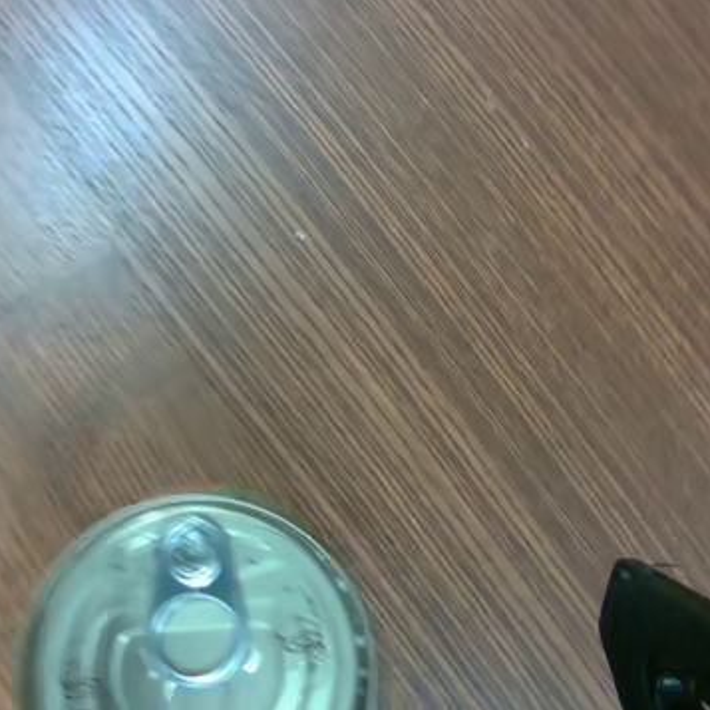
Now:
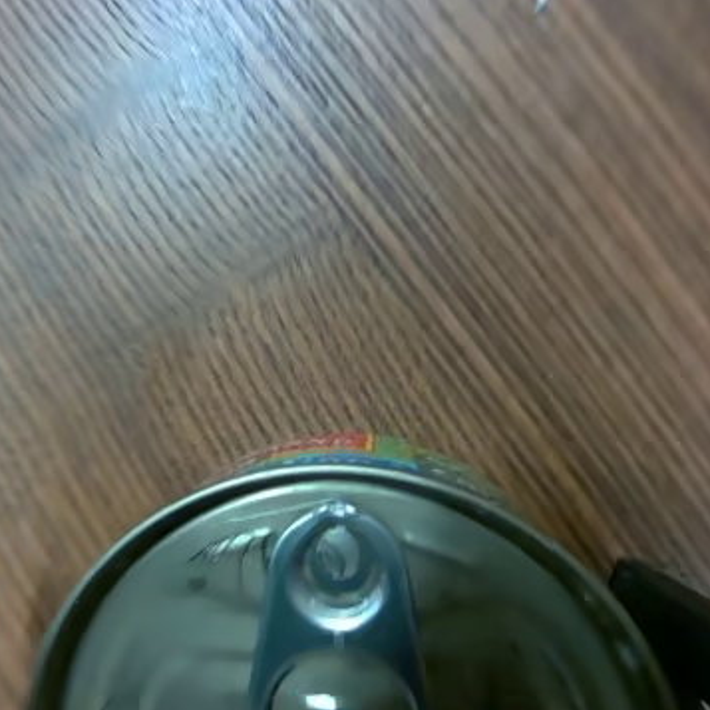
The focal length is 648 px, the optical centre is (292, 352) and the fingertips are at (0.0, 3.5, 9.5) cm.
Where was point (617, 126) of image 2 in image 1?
[342, 304]
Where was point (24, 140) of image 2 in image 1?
out of view
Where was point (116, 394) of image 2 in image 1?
[50, 470]
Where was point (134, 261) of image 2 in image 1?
[61, 386]
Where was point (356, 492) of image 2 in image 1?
[202, 510]
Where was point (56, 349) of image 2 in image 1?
[8, 443]
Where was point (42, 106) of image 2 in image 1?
out of view
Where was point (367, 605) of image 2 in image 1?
[208, 570]
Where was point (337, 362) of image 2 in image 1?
[189, 444]
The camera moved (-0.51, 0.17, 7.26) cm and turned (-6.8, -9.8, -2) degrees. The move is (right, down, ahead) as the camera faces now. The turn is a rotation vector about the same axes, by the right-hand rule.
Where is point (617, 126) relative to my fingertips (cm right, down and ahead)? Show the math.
Same point in image 1: (342, 304)
Lens distortion: small
Corrected for the turn = (342, 304) rotated by (6.8, 9.8, 2) degrees = (461, 227)
Parallax in x = 461 − 617 = -156 px
Pixels from centre = 461 − 292 = 169 px
Depth = (focal length × move right − pixels from centre × move ahead) / parallax = (648 × (-0.51) − 169 × 7.26) / (-156) = (-330.48 − 1226.94) / (-156) = -1557.42 / (-156) = 10.0 cm
Right of the camera = (x − centre x) × depth / focal length = (617 − 292) × 10.0 / 648 = 5.0 cm
Down from the camera = (y − centre y) × depth / focal length = (126 − 352) × 10.0 / 648 = -3.5 cm
From the fingertips = (right, down, depth) − fingertips = (5.0, -3.5, 10.0) − (0.0, 3.5, 9.5) = (5.0, -7.0, 0.5) cm
Between the fingers? no
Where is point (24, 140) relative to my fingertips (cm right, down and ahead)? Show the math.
Same point in image 1: out of view, so can't triangulate
Depth by eye ≈ 10.9 cm
Right of the camera = (x − centre x) × depth / focal length = (24 − 292) × 10.9 / 648 = -4.5 cm
Down from the camera = (y − centre y) × depth / focal length = (140 − 352) × 10.9 / 648 = -3.6 cm
From the fingertips = (right, down, depth) − fingertips = (-4.5, -3.6, 10.9) − (0.0, 3.5, 9.5) = (-4.5, -7.1, 1.4) cm
Between the fingers? no
